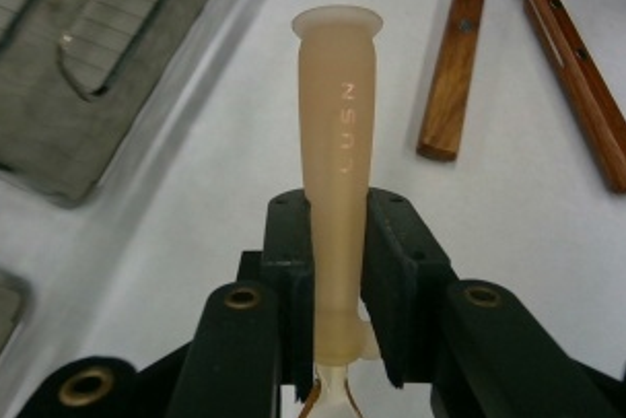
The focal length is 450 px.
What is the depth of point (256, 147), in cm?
18.8
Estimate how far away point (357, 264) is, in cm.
8.9
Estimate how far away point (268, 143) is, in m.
0.188
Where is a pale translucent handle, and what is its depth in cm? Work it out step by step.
Location: (336, 29)
Opposite edges: (337, 7), (337, 365)
Apparent span = 365 - 7 = 358 px
Real span ~ 7.0 cm
Distance = focal length * real span / apparent span = 450 * 7.0 / 358 = 8.8 cm
